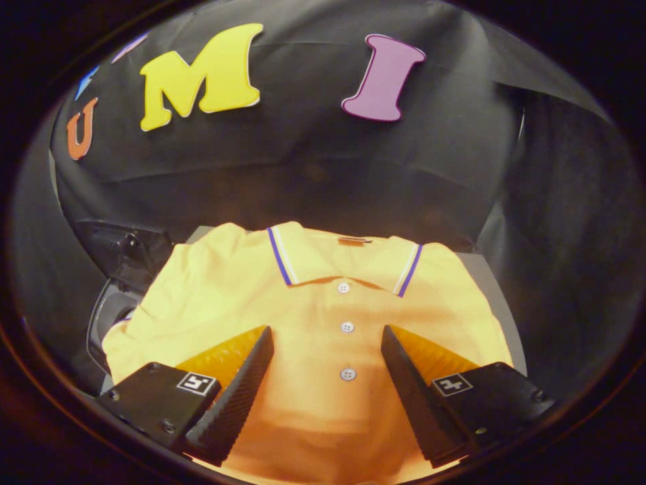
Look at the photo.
closer to camera: the point at <222, 218> or the point at <431, 135>? Tell me briefly.
=> The point at <431, 135> is nearer the lens.
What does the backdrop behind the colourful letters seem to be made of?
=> It seems to be made of black fabric.
Distance from camera: which is greater, the spot located at <498, 299> or the square black-and-white marker located at <196, 383>? Tell me briefly.
=> The spot located at <498, 299>, it's more distant.
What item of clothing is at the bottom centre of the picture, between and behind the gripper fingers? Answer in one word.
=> Shirt
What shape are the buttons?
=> Round, like small discs.
